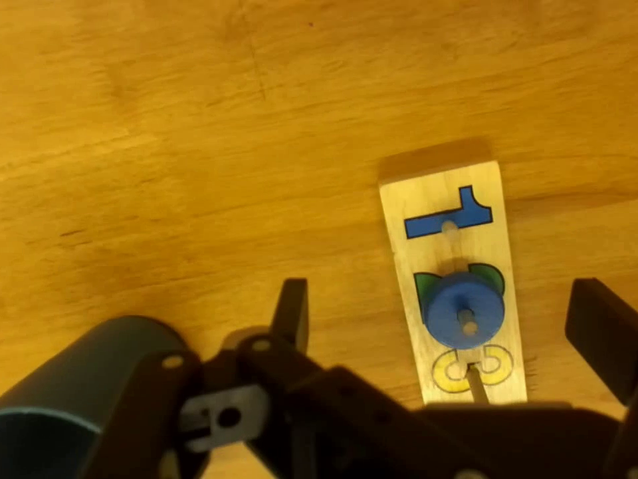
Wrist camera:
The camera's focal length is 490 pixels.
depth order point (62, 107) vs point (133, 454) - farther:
Point (62, 107).
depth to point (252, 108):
214 mm.
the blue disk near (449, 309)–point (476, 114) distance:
87 mm.
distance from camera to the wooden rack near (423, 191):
210 mm.
